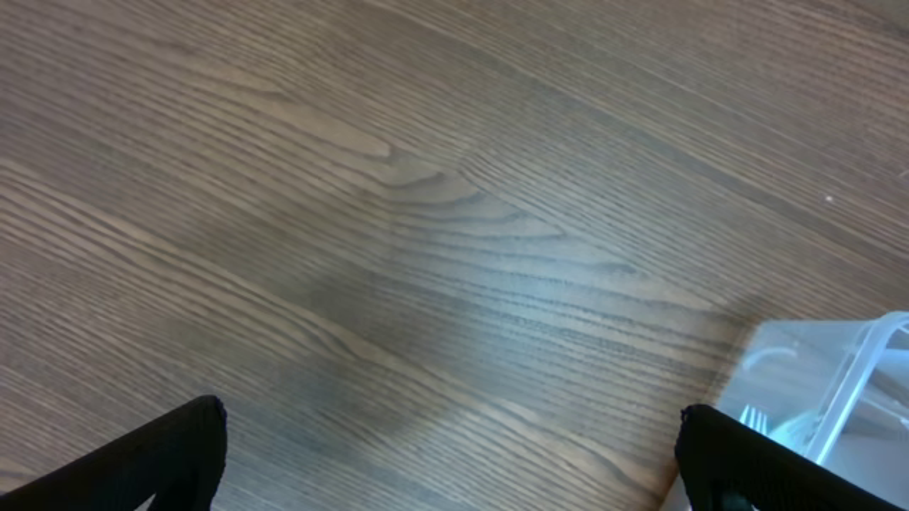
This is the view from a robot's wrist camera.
(1) How far in front of the tool tip does the container at (821, 371) sit along the gripper's pointing direction, ignoring sideways offset? Roughly is fine. Don't use digits.
Solution: five inches
(2) Is the container at (821, 371) to your left, gripper-wise?
Solution: nope
